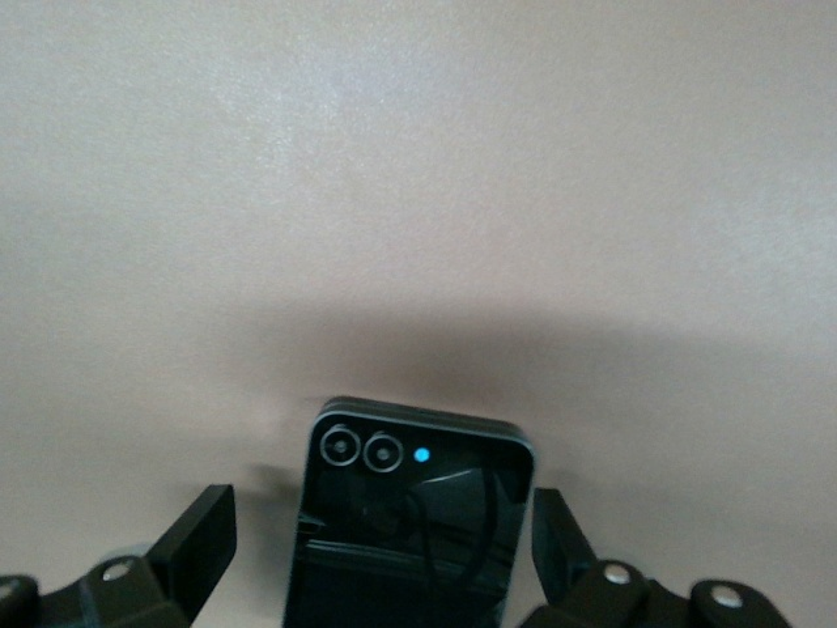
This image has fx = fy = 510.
Measure the gap from the fingertips to the small black phone at (x=411, y=522).
Answer: about 1.2 centimeters
